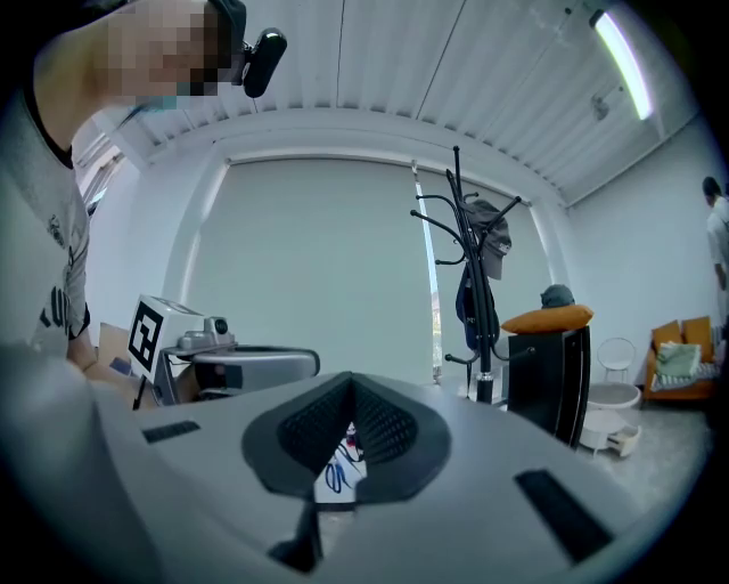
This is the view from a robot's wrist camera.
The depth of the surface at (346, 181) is 1.243 m.
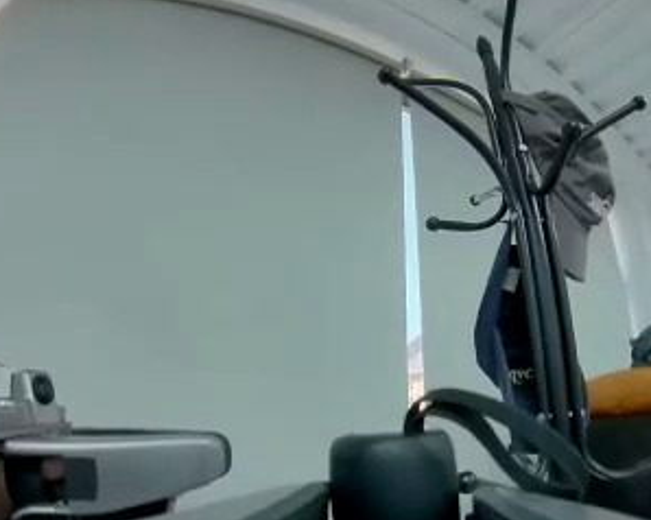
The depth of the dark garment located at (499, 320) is 0.342 m.
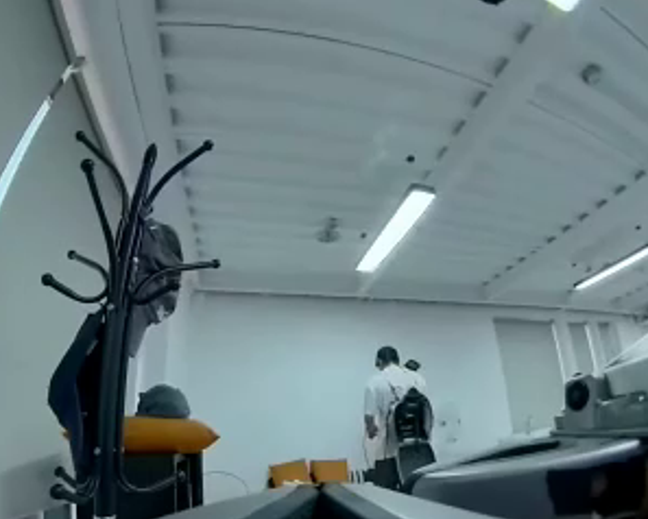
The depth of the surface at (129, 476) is 0.825 m.
